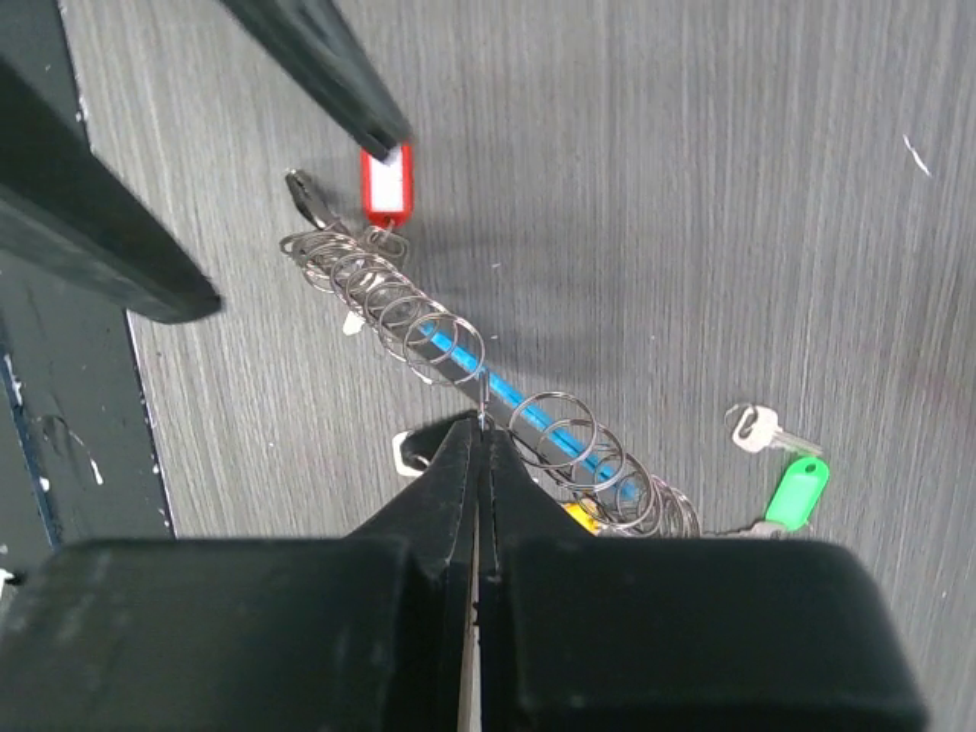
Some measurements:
Left/right direction to push the red-tagged key at [388, 182] to the green-tagged key at [804, 479]: right.
In this shot, the vertical image direction of the red-tagged key at [388, 182] with respect to the plain key at [757, 430] is up.
Sliding the green-tagged key at [804, 479] over to the red-tagged key at [388, 182] would move it in the image in this vertical direction: up.
Measured against the red-tagged key at [388, 182], the plain key at [757, 430] falls to the right in the image.
